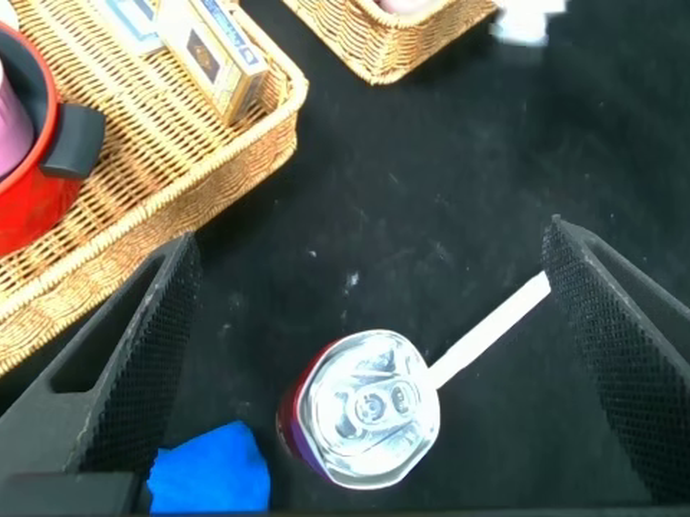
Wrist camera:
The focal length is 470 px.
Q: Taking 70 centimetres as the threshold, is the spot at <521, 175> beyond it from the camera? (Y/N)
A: N
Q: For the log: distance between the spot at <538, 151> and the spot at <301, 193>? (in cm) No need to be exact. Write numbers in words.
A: twenty-two centimetres
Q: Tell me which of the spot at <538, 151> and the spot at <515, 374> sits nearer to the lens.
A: the spot at <515, 374>
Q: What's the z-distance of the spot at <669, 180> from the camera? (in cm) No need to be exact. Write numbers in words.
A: forty-three centimetres
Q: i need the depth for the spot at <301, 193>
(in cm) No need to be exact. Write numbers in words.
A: thirty-six centimetres
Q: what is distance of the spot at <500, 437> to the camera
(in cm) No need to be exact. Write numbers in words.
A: thirty-two centimetres
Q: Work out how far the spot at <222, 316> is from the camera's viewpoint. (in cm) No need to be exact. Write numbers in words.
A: thirty-one centimetres
